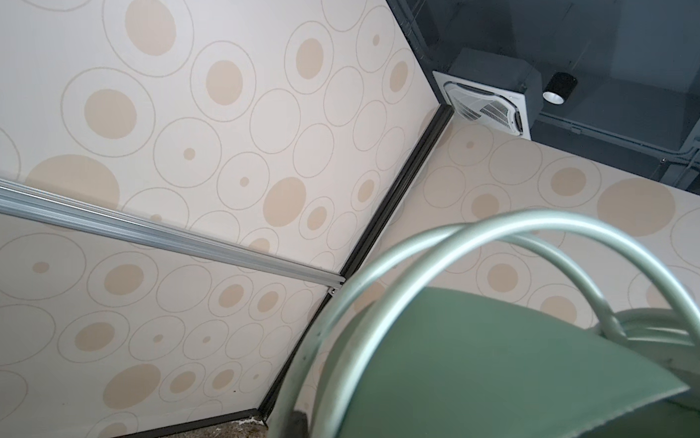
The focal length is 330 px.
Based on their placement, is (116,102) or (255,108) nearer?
(116,102)

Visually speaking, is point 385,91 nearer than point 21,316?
No

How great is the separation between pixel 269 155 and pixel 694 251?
0.726 m

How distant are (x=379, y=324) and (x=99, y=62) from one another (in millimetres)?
465

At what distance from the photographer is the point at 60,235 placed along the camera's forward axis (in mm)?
414

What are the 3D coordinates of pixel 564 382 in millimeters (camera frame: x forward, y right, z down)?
(71, 43, 31)

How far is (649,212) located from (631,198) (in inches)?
1.38

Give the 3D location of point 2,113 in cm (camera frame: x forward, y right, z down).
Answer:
(32.7, -37.8, -10.8)

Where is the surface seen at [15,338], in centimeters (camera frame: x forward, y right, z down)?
(42.4, -48.7, 16.1)

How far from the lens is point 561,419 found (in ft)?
0.210

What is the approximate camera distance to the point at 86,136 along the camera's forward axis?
15.34 inches

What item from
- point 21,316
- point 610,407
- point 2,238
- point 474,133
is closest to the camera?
point 610,407

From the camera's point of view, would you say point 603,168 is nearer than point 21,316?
No

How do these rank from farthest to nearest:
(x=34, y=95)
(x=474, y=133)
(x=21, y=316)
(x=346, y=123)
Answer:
(x=474, y=133) → (x=346, y=123) → (x=21, y=316) → (x=34, y=95)

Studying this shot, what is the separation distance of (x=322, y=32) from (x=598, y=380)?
597mm

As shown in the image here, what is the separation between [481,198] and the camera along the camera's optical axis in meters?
0.820

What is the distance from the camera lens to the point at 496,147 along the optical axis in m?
0.830

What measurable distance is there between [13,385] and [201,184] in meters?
0.408

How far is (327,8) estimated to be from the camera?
0.555 metres

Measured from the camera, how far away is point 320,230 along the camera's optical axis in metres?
0.791

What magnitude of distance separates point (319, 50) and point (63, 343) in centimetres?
61.4

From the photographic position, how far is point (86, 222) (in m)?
0.400

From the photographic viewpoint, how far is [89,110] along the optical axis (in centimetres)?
38.2
